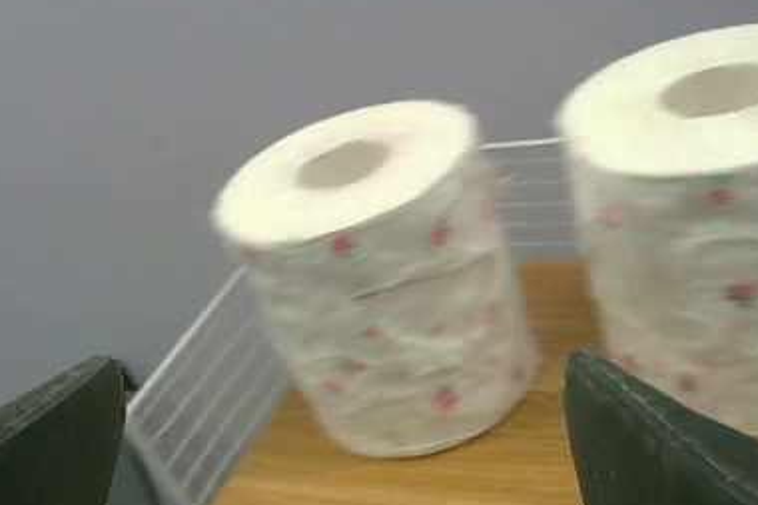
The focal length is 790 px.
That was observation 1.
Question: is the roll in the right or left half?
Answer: right

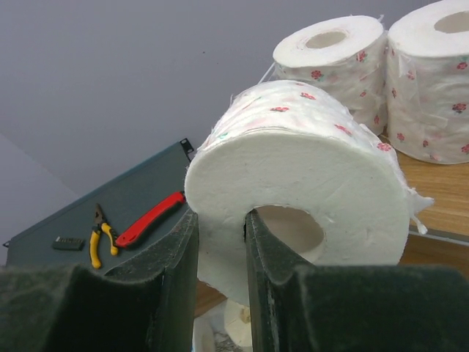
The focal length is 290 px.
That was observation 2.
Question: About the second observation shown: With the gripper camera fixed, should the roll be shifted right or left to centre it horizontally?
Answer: left

